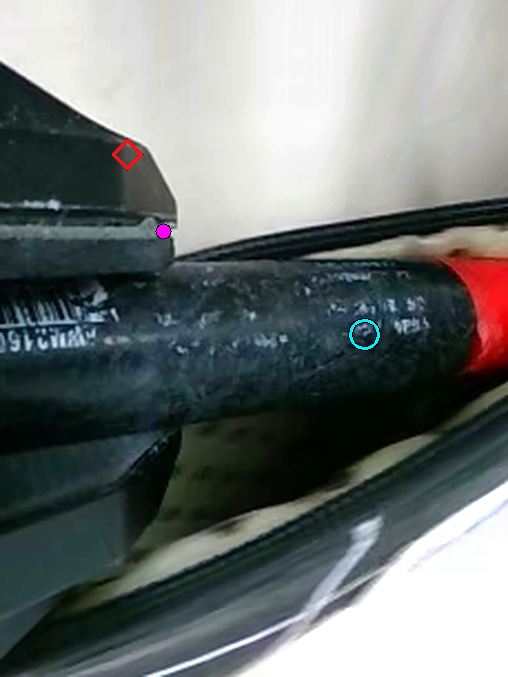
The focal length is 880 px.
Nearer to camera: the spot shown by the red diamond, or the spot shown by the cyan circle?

The spot shown by the red diamond, it seems.

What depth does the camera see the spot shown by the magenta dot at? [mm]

86 millimeters, roughly.

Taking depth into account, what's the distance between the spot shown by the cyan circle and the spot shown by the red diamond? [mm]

They're about 37 millimeters apart.

